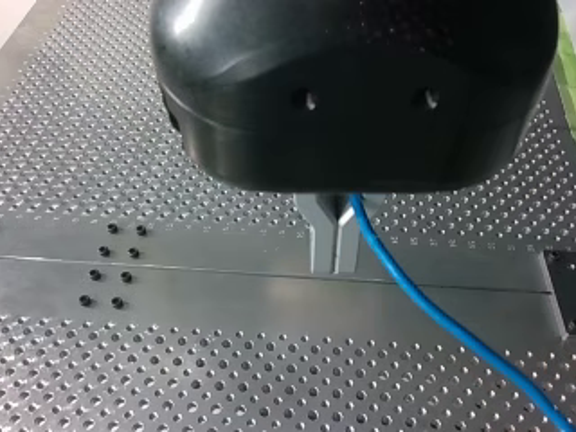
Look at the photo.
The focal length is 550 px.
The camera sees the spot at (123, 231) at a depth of 57.6 cm.
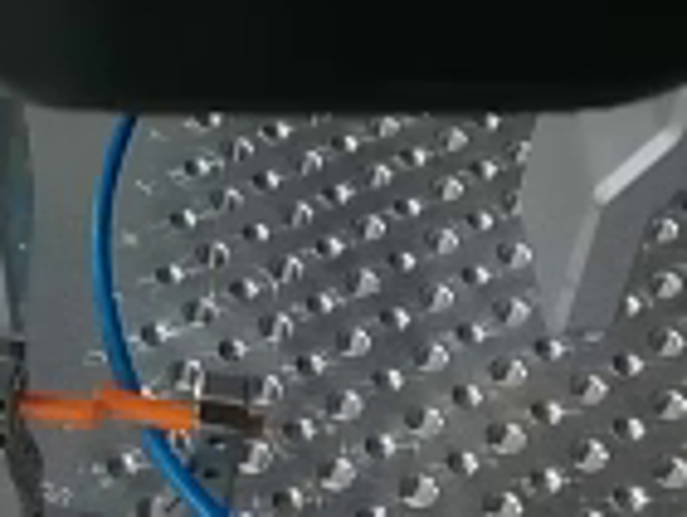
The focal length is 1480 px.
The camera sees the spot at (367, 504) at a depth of 35.3 cm.
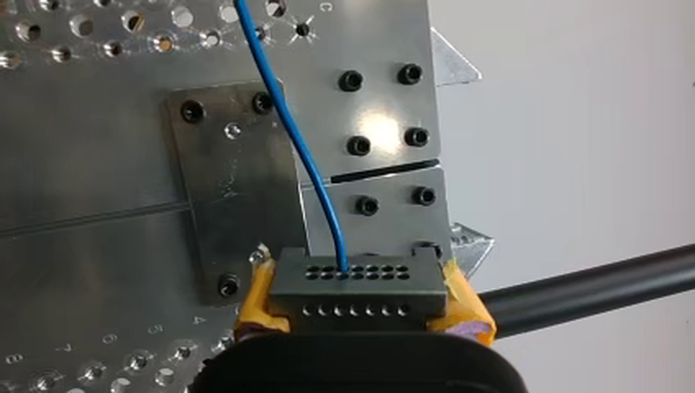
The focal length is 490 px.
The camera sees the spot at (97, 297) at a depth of 22.1 cm.
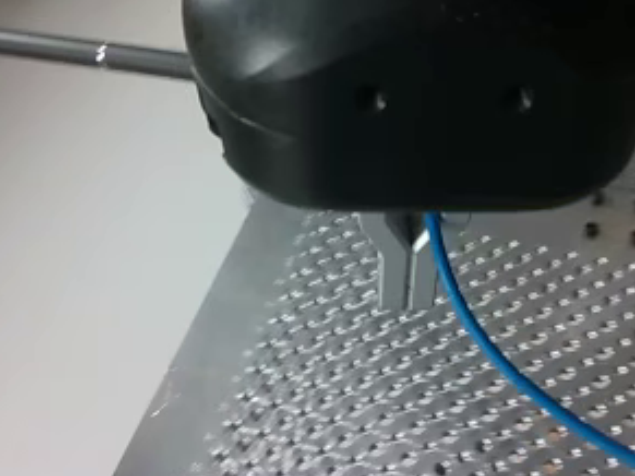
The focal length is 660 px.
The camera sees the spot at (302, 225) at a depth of 50.7 cm.
